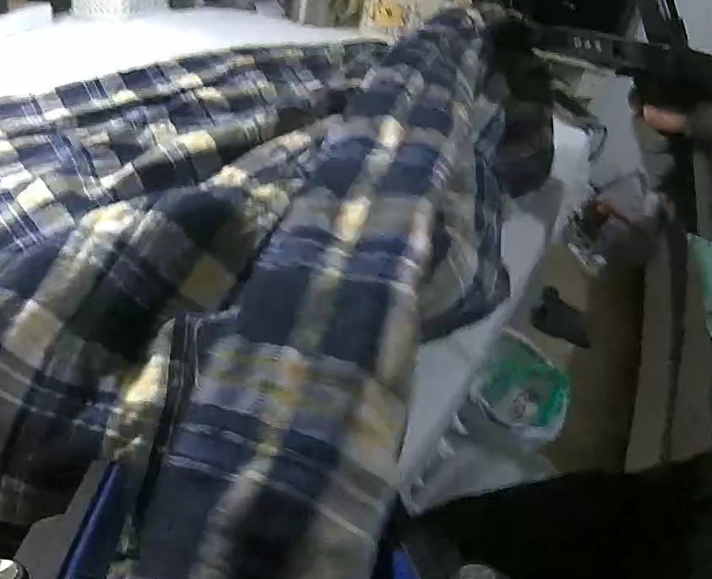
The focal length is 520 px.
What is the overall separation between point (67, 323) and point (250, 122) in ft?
0.649

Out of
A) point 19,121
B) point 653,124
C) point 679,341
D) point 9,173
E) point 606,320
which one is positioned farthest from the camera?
point 606,320

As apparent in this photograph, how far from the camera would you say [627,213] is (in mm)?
2008

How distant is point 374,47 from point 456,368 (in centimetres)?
34.0

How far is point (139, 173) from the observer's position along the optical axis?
0.783 ft

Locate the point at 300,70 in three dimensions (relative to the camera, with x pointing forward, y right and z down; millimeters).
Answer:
(400, -38, -181)

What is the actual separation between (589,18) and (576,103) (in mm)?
1375

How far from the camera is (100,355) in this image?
126 millimetres

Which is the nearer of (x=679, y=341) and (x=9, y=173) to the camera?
(x=9, y=173)

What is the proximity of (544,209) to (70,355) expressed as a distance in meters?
0.362

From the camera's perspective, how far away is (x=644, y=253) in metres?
1.951

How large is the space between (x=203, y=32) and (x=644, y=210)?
6.576ft

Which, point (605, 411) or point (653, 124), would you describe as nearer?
point (653, 124)

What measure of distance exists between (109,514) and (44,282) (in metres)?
0.070

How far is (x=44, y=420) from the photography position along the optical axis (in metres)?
0.112

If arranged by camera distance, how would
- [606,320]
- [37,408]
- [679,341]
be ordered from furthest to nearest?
[606,320] → [679,341] → [37,408]

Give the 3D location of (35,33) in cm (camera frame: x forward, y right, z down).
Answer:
(44.9, -33.6, -30.3)

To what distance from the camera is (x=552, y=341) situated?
1505 mm

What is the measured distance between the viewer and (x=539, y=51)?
348 millimetres

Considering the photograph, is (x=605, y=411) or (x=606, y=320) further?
(x=606, y=320)

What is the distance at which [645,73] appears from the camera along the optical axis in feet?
0.928

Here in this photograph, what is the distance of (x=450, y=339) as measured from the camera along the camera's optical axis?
0.784ft

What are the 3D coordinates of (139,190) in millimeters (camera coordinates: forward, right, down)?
(237, -104, -51)
